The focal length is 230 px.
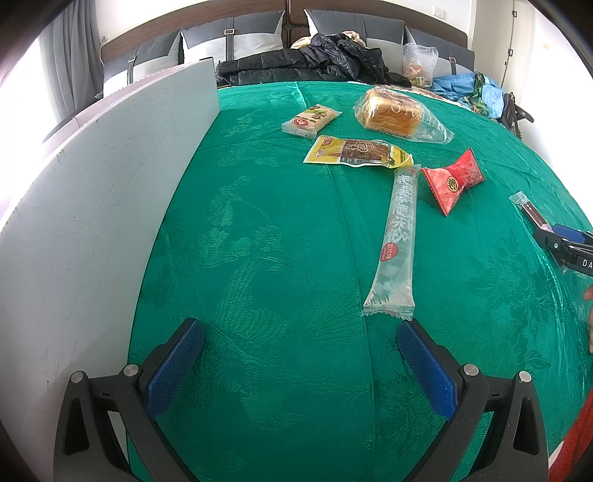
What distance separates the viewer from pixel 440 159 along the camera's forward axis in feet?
0.723

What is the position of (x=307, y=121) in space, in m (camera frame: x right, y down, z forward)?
(0.009, -0.149, 0.226)

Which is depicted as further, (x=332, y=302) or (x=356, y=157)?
(x=356, y=157)

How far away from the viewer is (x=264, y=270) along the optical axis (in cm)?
13.3

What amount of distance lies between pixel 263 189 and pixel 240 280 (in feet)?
0.270

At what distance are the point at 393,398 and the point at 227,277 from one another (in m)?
0.113

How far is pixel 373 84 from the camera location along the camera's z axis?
2.399 ft

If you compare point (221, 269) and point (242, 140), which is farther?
point (242, 140)

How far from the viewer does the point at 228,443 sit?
77 mm

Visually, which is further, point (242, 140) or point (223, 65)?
point (223, 65)

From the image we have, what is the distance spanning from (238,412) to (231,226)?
11.8cm

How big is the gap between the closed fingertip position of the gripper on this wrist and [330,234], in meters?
0.055

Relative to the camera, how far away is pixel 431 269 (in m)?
0.132

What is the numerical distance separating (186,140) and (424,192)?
238 millimetres

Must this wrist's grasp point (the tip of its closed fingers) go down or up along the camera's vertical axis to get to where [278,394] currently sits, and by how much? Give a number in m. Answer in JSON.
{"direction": "down", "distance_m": 0.031}

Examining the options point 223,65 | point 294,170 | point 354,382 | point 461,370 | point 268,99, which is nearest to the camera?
point 461,370

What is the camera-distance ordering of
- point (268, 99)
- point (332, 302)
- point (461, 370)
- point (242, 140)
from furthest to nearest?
point (268, 99), point (242, 140), point (332, 302), point (461, 370)

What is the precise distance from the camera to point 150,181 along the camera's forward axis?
13.7 cm

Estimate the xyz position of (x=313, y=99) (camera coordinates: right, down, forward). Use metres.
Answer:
(0.024, -0.269, 0.329)

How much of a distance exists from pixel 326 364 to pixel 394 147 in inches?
8.54

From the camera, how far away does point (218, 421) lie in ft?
0.273

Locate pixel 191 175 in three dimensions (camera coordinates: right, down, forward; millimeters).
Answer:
(-104, -76, 194)

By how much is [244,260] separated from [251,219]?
0.114ft

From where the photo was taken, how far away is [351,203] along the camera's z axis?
0.167 m

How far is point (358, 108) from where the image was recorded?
0.808 ft

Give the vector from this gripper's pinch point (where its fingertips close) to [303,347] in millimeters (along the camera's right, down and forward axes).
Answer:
(2, 11, -23)

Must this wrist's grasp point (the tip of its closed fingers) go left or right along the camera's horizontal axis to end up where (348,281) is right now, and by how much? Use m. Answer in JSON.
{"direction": "right", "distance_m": 0.028}
